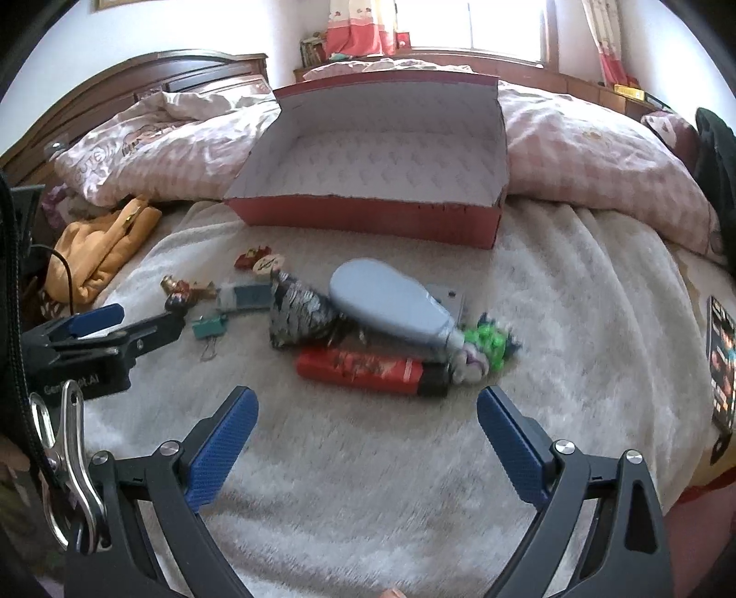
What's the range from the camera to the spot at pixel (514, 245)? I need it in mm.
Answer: 224
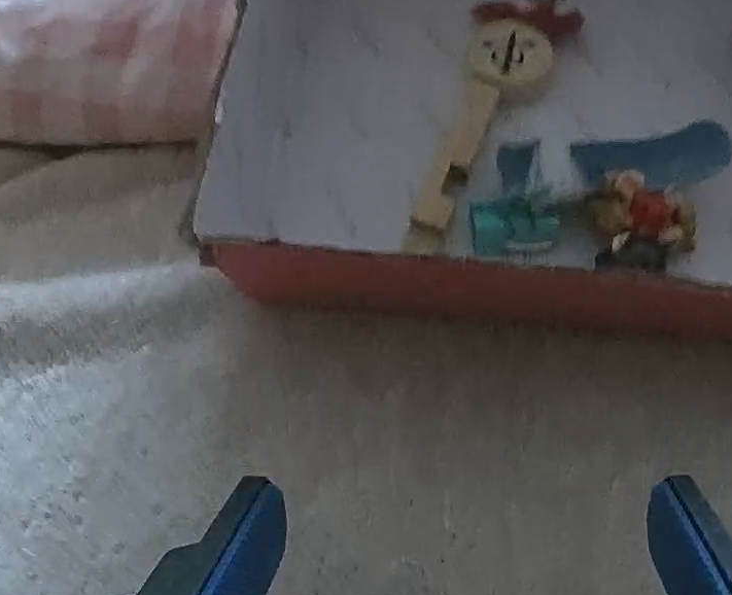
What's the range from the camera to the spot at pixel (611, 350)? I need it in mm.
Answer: 176
